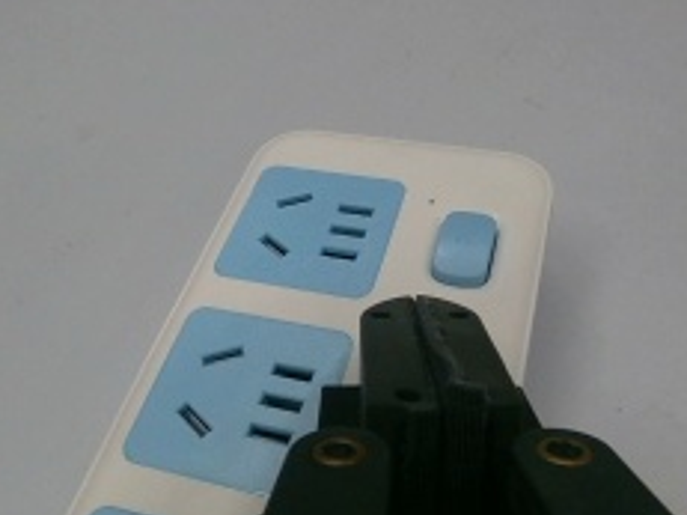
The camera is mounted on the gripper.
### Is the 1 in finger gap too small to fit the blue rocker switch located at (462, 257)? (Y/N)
N

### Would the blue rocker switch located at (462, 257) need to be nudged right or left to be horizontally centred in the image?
left

